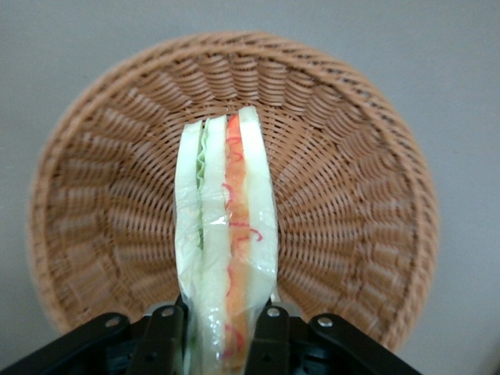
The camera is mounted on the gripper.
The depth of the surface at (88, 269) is twenty-five centimetres.
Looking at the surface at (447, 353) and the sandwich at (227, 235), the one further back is the surface at (447, 353).
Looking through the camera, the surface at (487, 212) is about twenty-seven centimetres away.
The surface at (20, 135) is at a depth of twenty-six centimetres.
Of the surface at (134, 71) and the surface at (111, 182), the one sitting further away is the surface at (111, 182).
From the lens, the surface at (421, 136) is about twenty-six centimetres away.
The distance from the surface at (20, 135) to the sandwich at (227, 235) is twenty-three centimetres.
